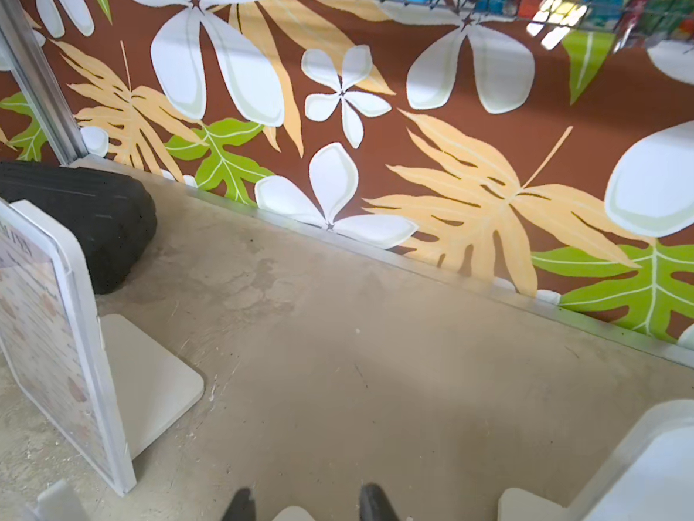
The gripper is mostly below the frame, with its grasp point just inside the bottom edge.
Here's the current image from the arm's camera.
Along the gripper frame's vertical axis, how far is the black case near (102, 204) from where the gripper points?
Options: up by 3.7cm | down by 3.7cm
down by 3.7cm
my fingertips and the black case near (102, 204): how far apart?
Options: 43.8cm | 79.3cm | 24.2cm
43.8cm
